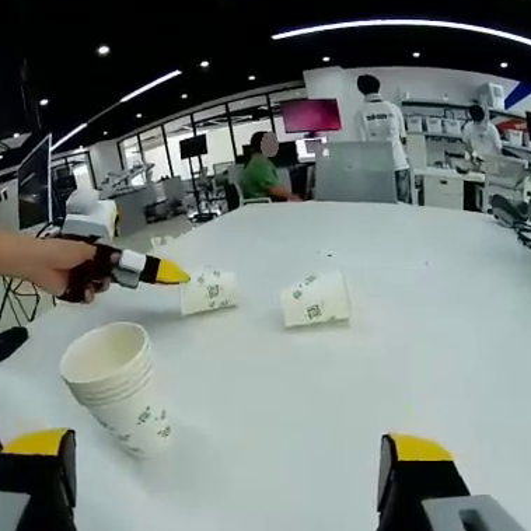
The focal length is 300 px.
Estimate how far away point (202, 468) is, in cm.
21.0
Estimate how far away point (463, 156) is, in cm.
318.9
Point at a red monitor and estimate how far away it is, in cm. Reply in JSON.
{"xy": [303, 115], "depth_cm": 255.1}
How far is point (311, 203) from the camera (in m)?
1.094
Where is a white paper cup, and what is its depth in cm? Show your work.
Location: (315, 299)
Edges: (311, 275), (318, 322)
Size in the image = √((318 - 311)² + (322 - 275)²) = 48 px
Physical size ≈ 5.7 cm
Depth = focal length · physical size / size in the image = 300 · 5.7 / 48 = 35.6 cm
